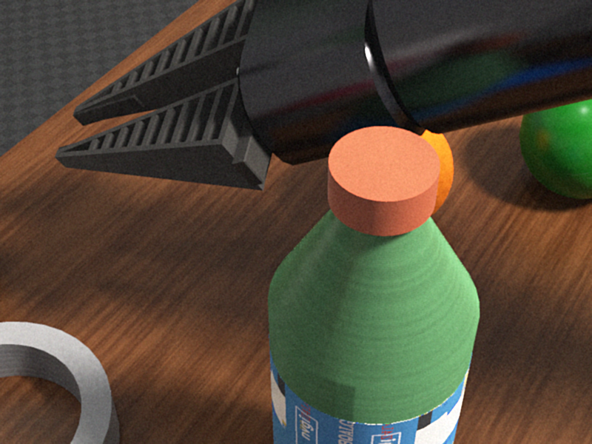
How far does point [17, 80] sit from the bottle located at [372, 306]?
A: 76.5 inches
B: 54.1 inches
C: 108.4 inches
A
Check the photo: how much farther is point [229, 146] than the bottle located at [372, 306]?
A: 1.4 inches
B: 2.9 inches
B
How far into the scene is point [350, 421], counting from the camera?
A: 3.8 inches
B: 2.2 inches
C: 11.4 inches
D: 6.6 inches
C
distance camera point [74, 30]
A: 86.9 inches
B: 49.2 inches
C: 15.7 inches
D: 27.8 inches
A
